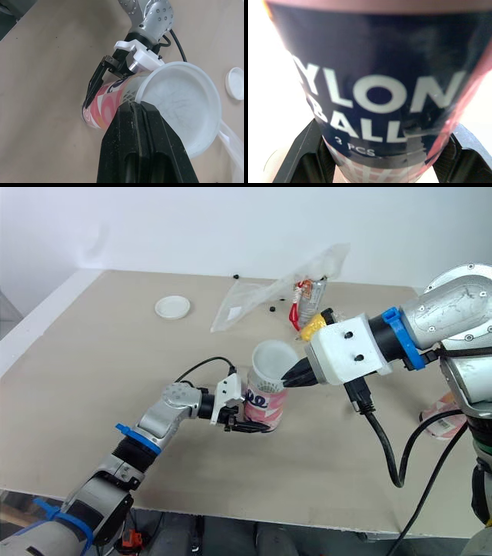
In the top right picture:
Point column 414, row 177 is at a depth of 7 cm.
When point column 413, row 173 and point column 375, row 19 are compared by distance to the camera, the closer is point column 375, row 19.
Point column 332, row 47 is at a depth of 4 cm.
Between point column 446, row 37 and point column 301, row 146, the one more in the foreground is point column 446, row 37.
The depth of point column 465, row 144 is 6 cm.
The distance separating point column 414, row 177 and point column 465, row 144 is roughly 3 cm.
